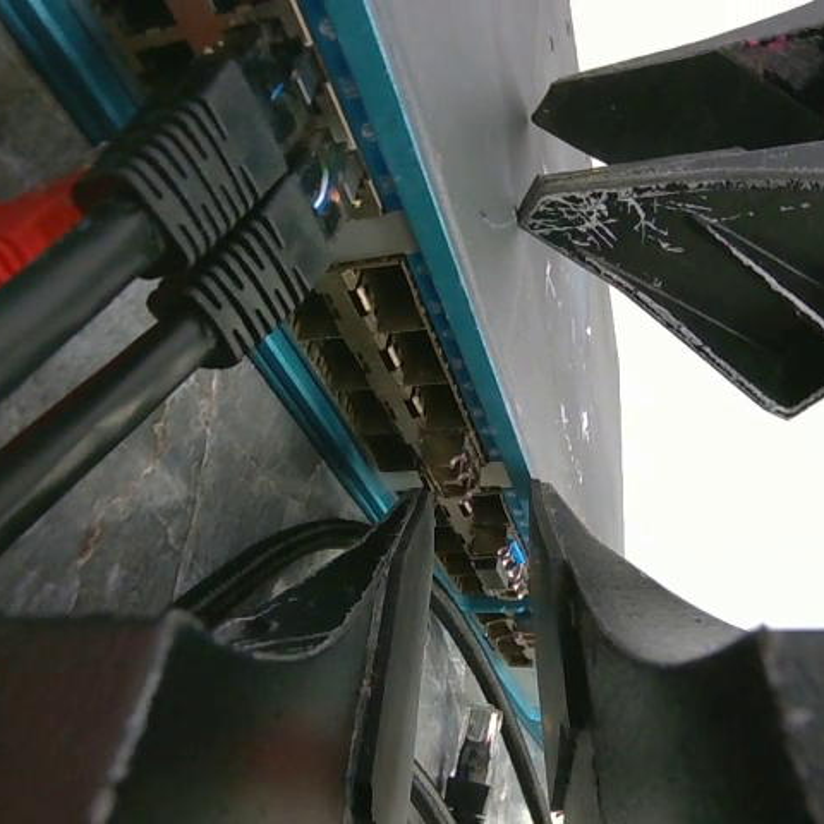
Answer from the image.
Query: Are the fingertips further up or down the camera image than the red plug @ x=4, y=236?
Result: Down
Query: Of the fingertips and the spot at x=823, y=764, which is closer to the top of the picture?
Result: The fingertips
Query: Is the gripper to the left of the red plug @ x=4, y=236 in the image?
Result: Nope
